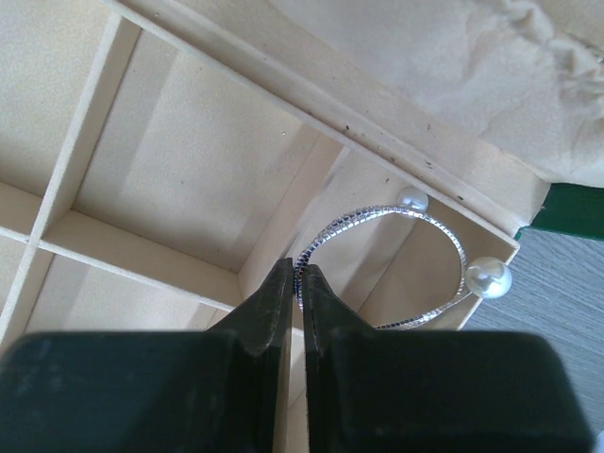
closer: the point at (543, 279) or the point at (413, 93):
the point at (413, 93)
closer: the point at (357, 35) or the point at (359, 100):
the point at (357, 35)
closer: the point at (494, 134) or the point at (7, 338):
the point at (494, 134)
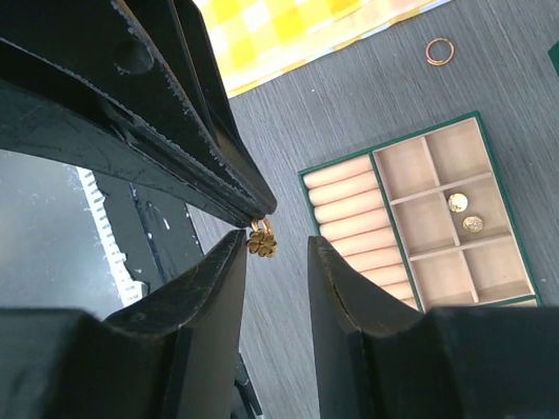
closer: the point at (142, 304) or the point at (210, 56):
the point at (142, 304)
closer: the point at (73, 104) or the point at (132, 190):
the point at (73, 104)
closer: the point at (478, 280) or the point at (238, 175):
the point at (238, 175)
